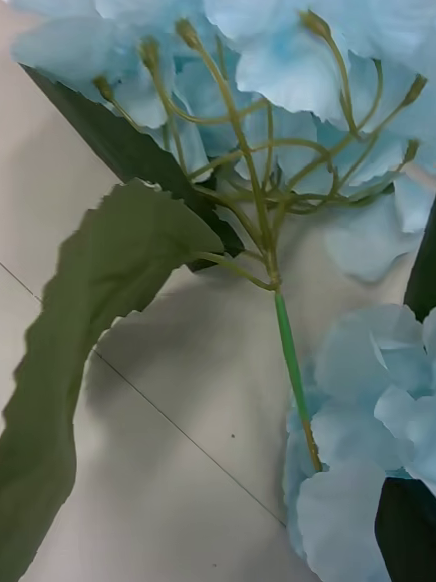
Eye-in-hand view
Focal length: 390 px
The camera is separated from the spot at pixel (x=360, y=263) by 174 millimetres.
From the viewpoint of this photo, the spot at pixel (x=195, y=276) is 160 millimetres away.
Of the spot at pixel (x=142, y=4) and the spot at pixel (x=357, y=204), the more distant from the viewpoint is the spot at pixel (x=357, y=204).
